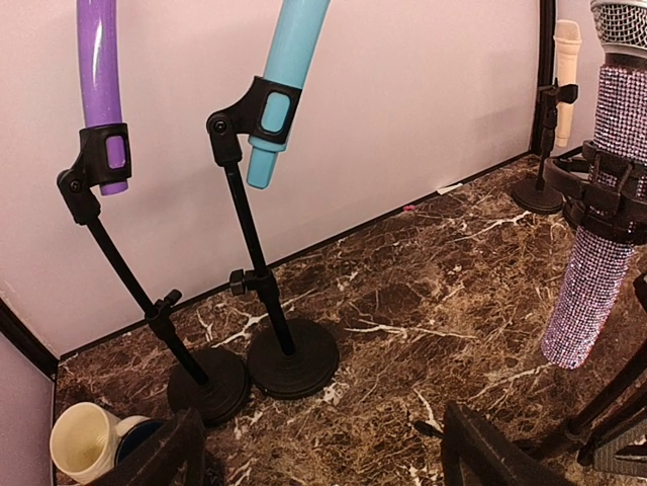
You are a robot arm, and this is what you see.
A person stands in front of the camera, facing it. Which of their hands, left or right, is nearer to the tripod stand at pixel column 209, row 380? right
A gripper starting at the camera moves straight at a fixed speed. Which of the glittery microphone at pixel column 610, row 232 or the cream mug at pixel column 86, row 435 takes more time to reach? the cream mug
To centre the cream mug at pixel column 86, row 435 in the frame, would a right or left pan of the camera help? left
If a visual-servo error is the glittery microphone at pixel column 610, row 232's pixel position minus the cream mug at pixel column 86, row 435's, does the x part of that error point left or right? right
Cutting a taut straight cable from the camera to each object, which object, the cream mug at pixel column 86, row 435 or the glittery microphone at pixel column 610, row 232, gets the longer cable? the cream mug
With pixel columns counted from the left edge, is the tripod stand at pixel column 209, row 380's column minus the centre column positive or negative? negative
